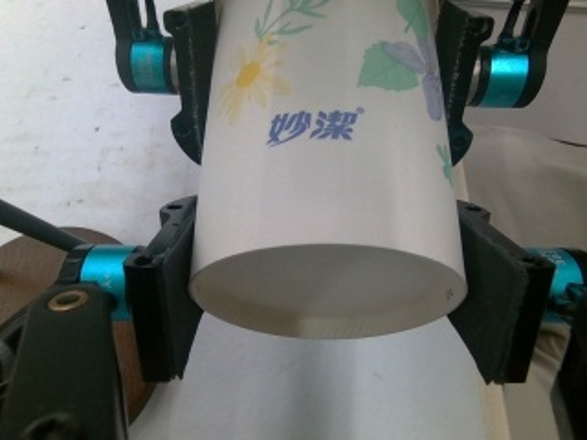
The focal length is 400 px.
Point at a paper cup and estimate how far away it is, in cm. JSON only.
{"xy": [329, 255], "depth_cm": 6.5}
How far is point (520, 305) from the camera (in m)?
0.069
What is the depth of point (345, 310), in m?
0.085
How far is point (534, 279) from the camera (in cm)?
6.7
